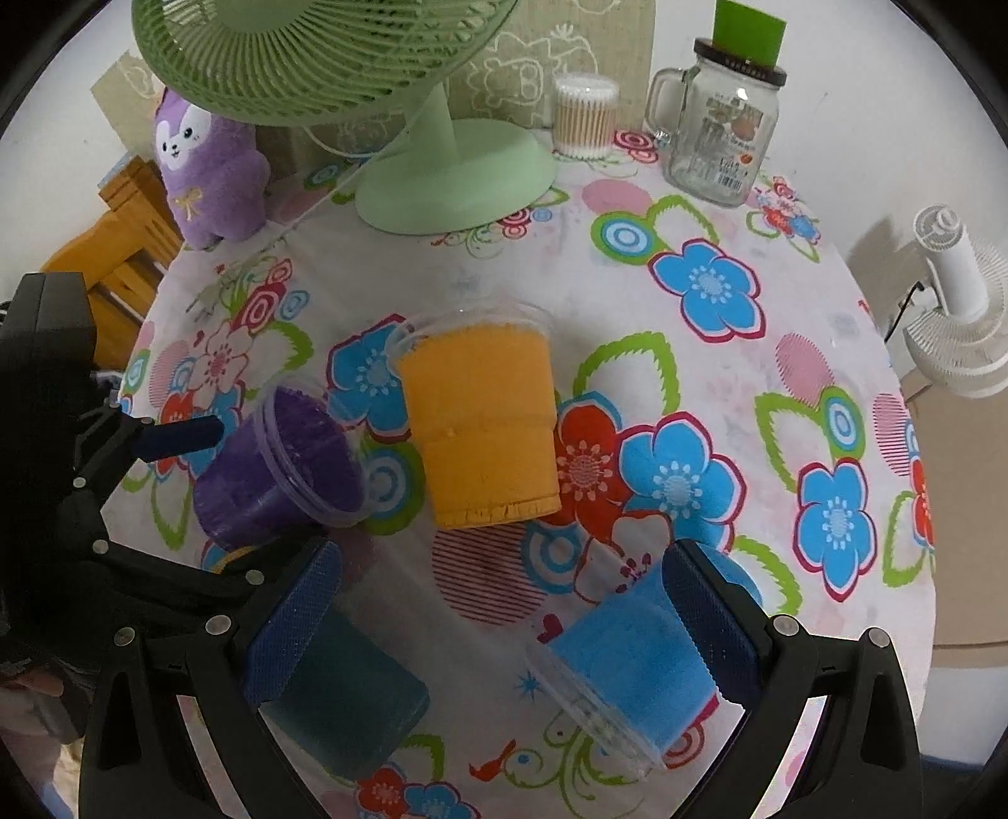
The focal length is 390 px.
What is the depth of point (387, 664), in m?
0.14
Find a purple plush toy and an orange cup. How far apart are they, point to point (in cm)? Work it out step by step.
Purple plush toy: pixel (215, 174), depth ≈ 22.4 cm
Orange cup: pixel (474, 371), depth ≈ 13.8 cm
Offset in the image plane ≈ 33.4 cm
Depth offset = 22.4 - 13.8 = 8.6 cm
Straight-line distance = sqrt(offset in the image plane^2 + depth offset^2) = sqrt(33.4^2 + 8.6^2) = 34.5 cm
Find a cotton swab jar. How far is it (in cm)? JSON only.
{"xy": [575, 135], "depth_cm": 26.3}
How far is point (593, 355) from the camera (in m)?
0.21
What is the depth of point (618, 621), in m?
0.12
